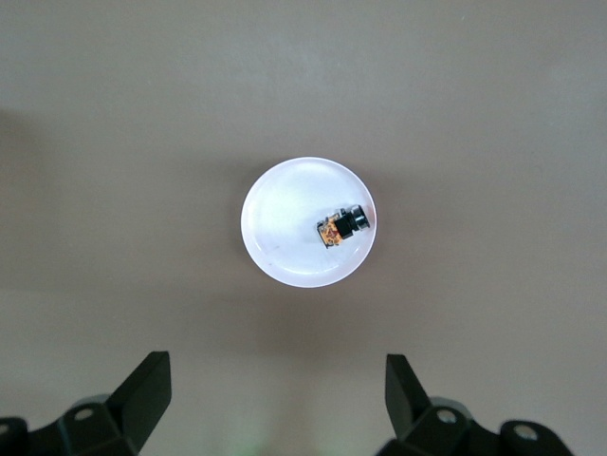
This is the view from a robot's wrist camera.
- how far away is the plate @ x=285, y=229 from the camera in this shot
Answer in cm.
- 51.4 cm
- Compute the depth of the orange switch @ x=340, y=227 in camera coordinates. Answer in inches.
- 19.1 in
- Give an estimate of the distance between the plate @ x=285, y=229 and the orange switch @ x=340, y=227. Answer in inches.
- 3.1 in
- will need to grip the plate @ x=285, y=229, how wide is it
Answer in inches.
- 7.2 in
